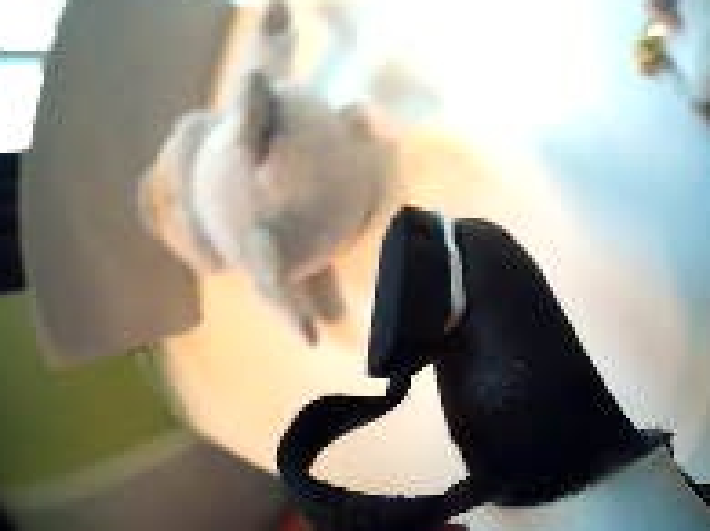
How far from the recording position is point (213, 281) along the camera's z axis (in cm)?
25.1

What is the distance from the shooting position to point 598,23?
58mm

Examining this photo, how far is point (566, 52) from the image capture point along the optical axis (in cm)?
7.0

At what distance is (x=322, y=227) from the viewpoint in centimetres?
11.0

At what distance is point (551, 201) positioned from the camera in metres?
0.092

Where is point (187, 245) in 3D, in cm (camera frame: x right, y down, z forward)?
(-8.1, -0.6, 12.7)

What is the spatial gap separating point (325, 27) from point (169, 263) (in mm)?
229

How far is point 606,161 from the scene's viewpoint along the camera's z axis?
0.250 feet

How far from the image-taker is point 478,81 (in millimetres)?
93

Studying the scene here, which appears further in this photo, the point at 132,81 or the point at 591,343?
the point at 132,81

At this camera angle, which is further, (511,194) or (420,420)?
(420,420)

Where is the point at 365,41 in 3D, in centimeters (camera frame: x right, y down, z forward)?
(0.4, -11.4, 11.5)

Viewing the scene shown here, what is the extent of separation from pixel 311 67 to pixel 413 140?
0.271ft

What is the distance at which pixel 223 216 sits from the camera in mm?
104

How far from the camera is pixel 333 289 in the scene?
164 mm

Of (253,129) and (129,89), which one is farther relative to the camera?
(129,89)

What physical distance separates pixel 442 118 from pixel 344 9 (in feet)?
0.308

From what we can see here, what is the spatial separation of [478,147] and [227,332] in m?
0.257

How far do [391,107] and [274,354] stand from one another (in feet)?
0.629

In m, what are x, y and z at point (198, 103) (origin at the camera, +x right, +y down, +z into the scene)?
(-0.132, -0.123, 0.187)

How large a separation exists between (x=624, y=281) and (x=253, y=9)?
29.4 centimetres
